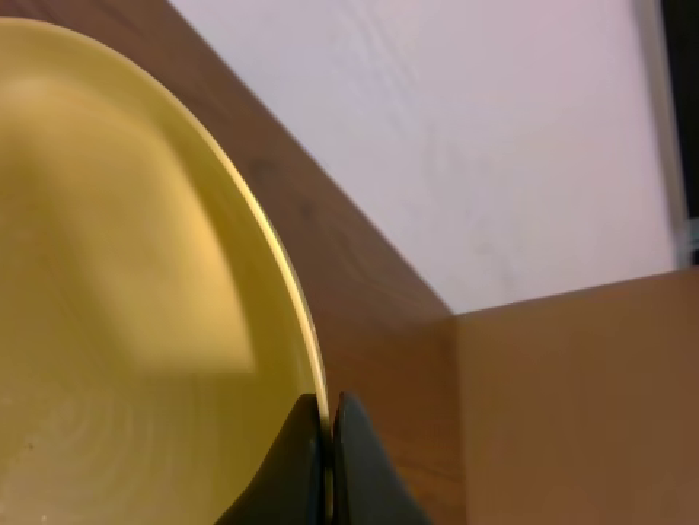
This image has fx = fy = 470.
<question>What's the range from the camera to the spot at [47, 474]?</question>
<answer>5.0 in</answer>
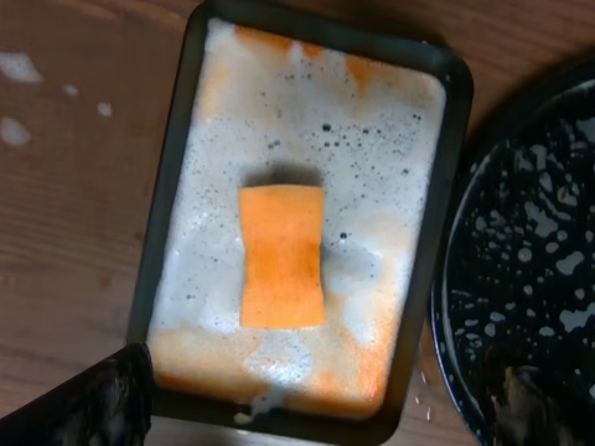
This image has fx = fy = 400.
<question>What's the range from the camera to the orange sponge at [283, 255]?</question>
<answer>10.5 in</answer>
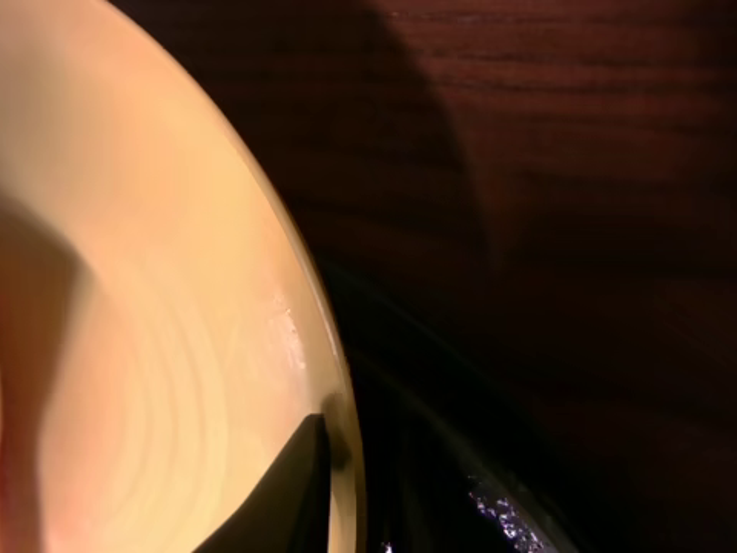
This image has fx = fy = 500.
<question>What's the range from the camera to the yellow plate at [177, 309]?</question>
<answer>4.4 in</answer>
